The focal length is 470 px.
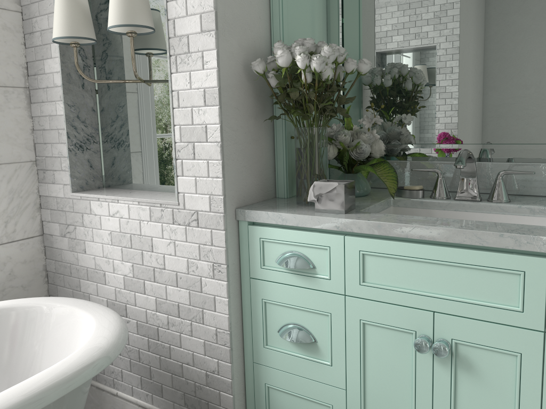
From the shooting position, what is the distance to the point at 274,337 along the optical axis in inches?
72.0

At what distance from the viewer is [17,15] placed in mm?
2294

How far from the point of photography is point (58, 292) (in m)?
2.45

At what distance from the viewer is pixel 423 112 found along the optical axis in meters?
2.11

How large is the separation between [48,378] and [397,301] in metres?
1.08

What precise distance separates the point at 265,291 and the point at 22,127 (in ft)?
4.90

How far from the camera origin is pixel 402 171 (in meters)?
2.18

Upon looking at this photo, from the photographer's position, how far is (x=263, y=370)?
73.6 inches

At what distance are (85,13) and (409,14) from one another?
1409 millimetres

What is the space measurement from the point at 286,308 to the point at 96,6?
168 cm

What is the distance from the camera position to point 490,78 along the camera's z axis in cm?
195

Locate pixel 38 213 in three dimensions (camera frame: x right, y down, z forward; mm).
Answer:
(-1207, 150, 2427)

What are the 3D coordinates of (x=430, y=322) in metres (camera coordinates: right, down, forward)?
(0.49, 0.43, 1.48)

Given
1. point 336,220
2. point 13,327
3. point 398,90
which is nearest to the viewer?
point 336,220

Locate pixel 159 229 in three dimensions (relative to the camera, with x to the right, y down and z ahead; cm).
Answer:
(-47, 19, 198)

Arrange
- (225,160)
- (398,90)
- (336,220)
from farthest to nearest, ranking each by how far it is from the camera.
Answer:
1. (398,90)
2. (225,160)
3. (336,220)

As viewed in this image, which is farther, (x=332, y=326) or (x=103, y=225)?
(x=103, y=225)

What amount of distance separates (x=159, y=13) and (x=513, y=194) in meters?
1.69

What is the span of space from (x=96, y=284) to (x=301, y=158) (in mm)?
1203

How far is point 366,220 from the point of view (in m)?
1.54

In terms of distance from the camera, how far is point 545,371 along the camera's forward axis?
4.33ft

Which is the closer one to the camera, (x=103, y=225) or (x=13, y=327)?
(x=13, y=327)

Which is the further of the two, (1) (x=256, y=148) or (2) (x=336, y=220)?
(1) (x=256, y=148)
